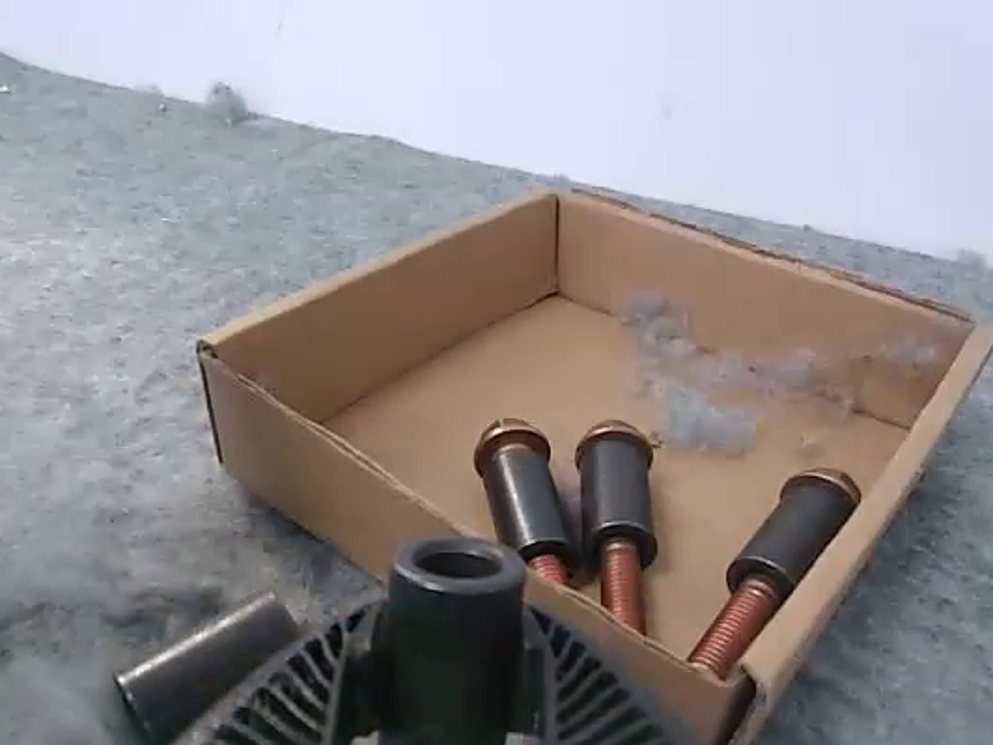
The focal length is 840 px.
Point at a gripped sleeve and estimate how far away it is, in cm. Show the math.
Location: (447, 710)
Opposite edges: (370, 678), (523, 676)
Apparent size = sqrt((523 - 370)^2 + (678 - 676)^2) = 153 px
Physical size ≈ 2.0 cm
Depth = focal length * physical size / apparent size = 840 * 2.0 / 153 = 11.0 cm
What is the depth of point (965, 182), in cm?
35.7
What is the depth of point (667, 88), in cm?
38.6
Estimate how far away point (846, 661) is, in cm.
19.0
